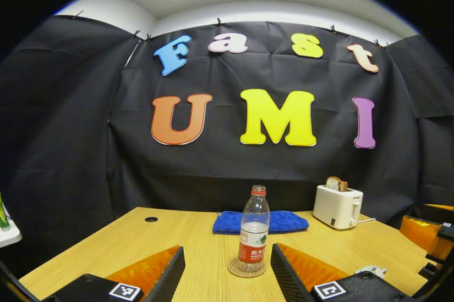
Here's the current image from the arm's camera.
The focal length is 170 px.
How far does the bottle at column 257, row 214 lie from the point of view of this shot? Roughly is fine.
=> ~33 cm
Edge to edge, how wide is the bottle at column 257, row 214? Roughly is fine.
=> ~6 cm
Checking: how far is the white toaster at column 338, row 205 from my camera right now? Roughly is fine.
=> ~54 cm
